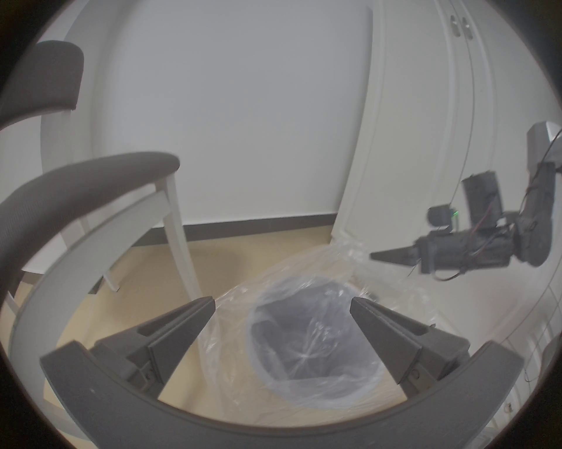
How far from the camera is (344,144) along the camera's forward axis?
747 mm

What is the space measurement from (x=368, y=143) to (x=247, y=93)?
503 millimetres

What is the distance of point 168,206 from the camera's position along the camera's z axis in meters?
0.20

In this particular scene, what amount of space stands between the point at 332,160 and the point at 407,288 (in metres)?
0.70

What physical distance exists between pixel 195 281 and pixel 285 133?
0.65m

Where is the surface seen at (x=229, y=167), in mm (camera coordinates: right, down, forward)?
(-214, -241, 590)

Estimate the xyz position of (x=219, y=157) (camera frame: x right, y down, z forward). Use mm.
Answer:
(-246, -274, 553)

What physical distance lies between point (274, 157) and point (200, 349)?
2.454ft

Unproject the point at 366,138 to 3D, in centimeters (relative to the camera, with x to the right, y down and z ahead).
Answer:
(32.7, -33.2, 48.1)

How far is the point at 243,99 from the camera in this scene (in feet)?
1.53

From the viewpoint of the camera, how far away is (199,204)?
61.4cm

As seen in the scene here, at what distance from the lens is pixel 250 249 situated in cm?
69.9

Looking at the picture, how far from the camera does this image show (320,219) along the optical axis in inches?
37.54

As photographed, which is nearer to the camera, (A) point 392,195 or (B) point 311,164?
(A) point 392,195

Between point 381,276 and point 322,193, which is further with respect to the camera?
point 322,193

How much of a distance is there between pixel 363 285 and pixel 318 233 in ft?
1.35

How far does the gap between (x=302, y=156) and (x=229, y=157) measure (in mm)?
345

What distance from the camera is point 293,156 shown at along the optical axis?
2.220ft

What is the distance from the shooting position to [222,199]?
647 millimetres

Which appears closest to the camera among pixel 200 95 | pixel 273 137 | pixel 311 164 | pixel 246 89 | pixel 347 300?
pixel 347 300

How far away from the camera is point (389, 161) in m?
0.42

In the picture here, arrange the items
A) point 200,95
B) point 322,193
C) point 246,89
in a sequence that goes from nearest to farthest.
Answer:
1. point 200,95
2. point 246,89
3. point 322,193

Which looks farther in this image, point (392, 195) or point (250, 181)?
point (250, 181)
